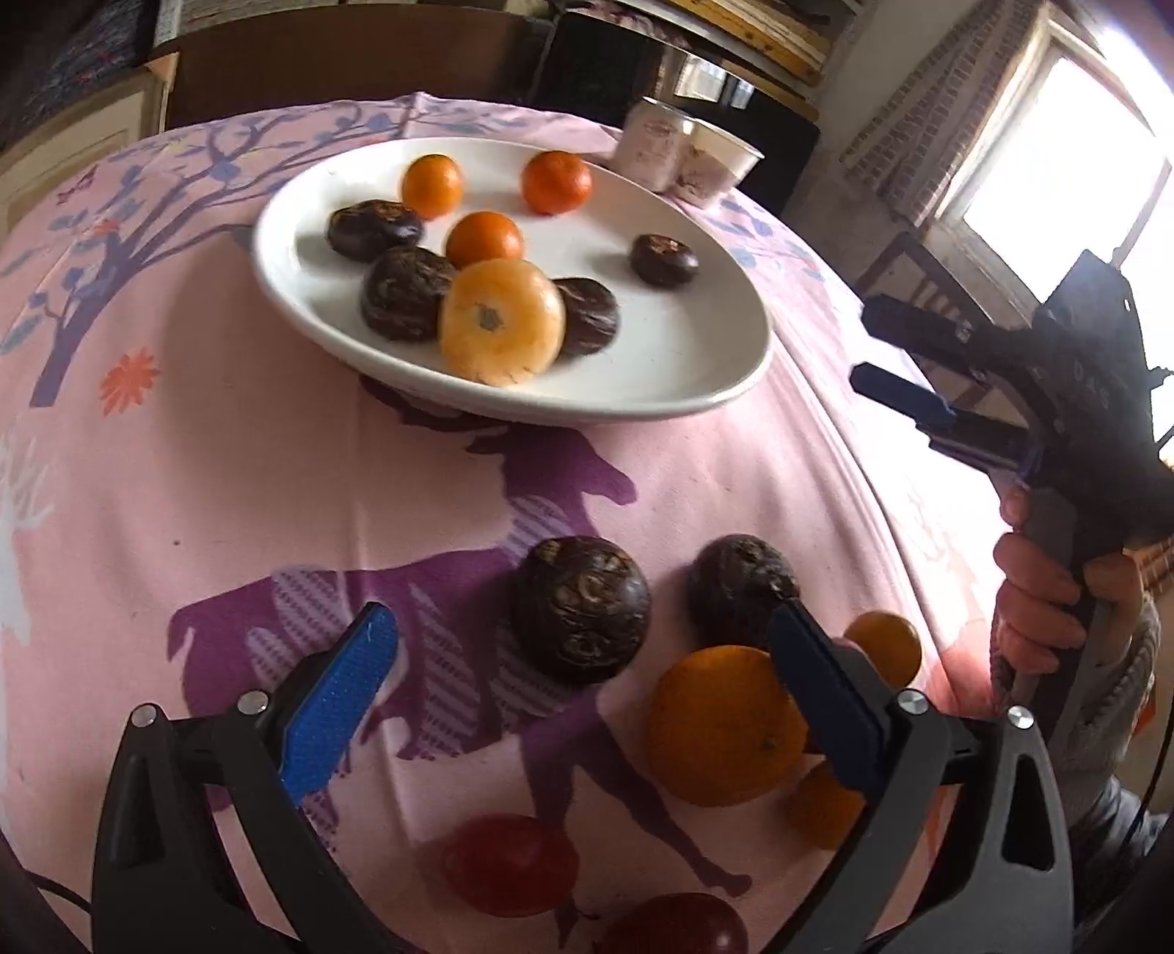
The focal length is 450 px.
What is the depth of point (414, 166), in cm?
18.0
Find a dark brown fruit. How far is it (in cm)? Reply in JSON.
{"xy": [580, 597], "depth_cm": 11.0}
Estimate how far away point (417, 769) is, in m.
0.094
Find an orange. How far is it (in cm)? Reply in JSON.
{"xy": [723, 733], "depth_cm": 9.4}
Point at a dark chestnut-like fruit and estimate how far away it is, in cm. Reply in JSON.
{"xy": [405, 286], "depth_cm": 13.8}
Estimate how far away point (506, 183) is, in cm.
25.2
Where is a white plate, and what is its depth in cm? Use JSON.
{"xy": [687, 349], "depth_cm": 21.1}
